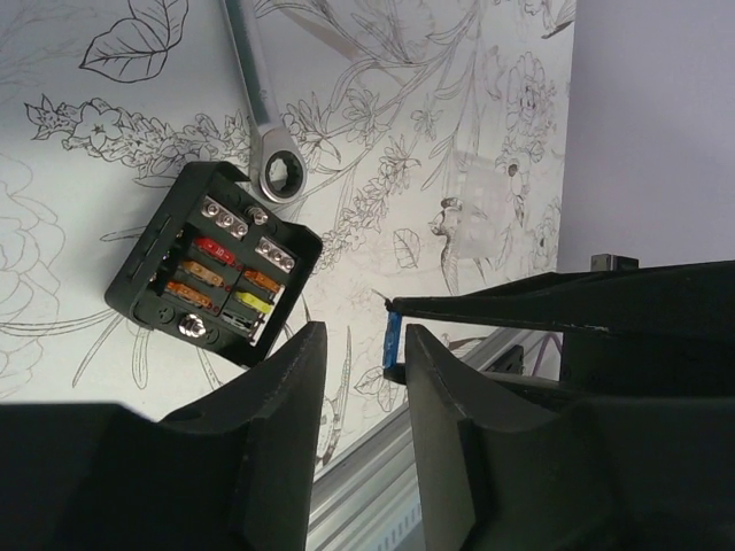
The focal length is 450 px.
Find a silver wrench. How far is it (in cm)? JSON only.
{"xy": [277, 161], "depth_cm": 27.9}
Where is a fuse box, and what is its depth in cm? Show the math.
Pixel: (215, 274)
Endpoints: (150, 222), (291, 309)
Size in the image = √((291 − 150)² + (309 − 222)²) = 166 px
True size ≈ 8.9 cm
Depth = focal length × true size / size in the image = 450 × 8.9 / 166 = 24.1 cm
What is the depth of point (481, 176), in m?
0.471
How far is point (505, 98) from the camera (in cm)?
48.0
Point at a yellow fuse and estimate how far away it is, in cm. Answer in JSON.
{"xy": [248, 299], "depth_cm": 24.4}
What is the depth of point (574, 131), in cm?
63.9
